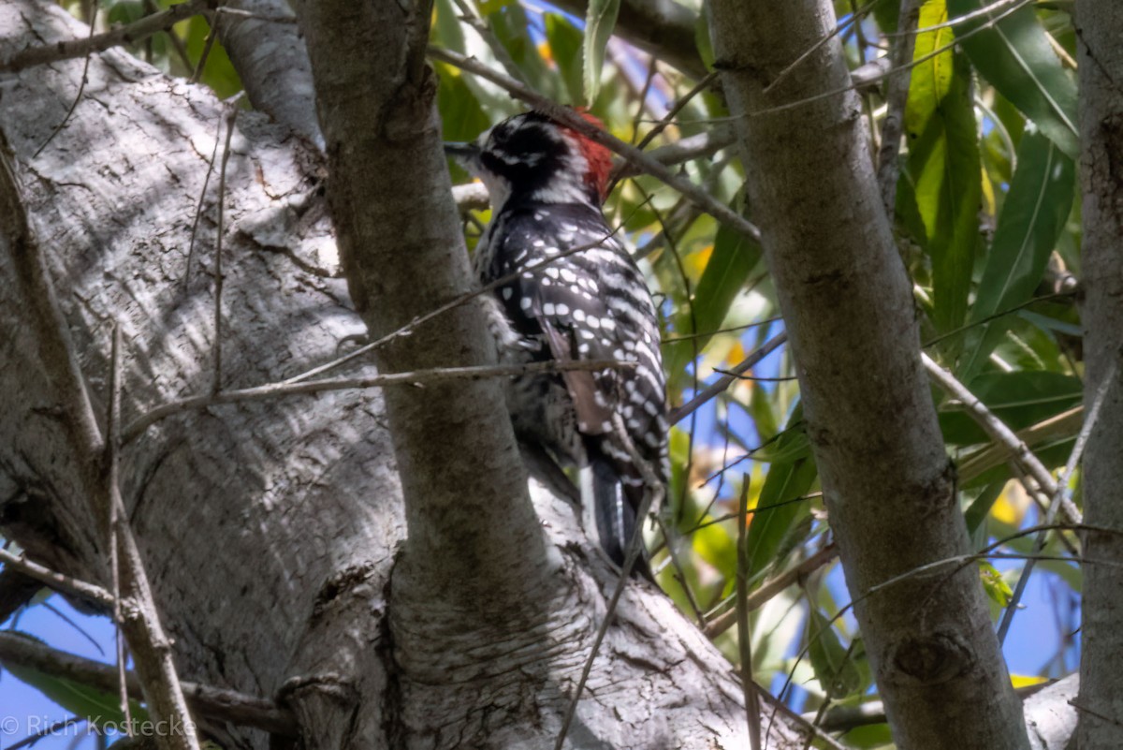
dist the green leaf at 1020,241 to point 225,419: 0.275 m
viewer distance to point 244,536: 0.556 m
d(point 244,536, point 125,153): 0.165 m
